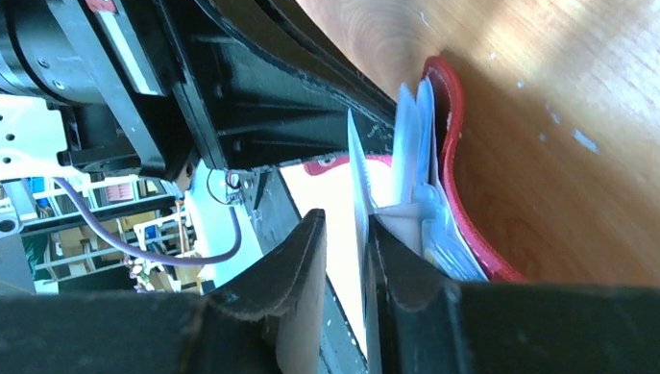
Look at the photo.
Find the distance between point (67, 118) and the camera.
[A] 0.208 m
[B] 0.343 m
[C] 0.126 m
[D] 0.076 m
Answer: B
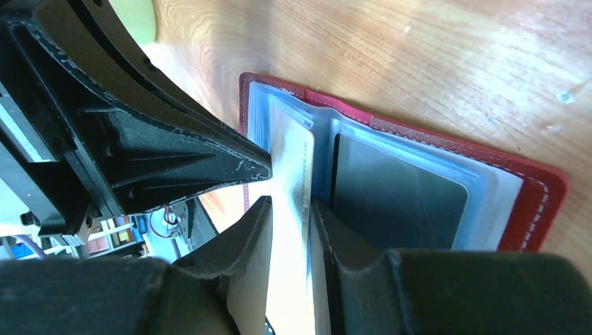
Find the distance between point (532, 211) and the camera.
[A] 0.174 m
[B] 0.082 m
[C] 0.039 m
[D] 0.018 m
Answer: B
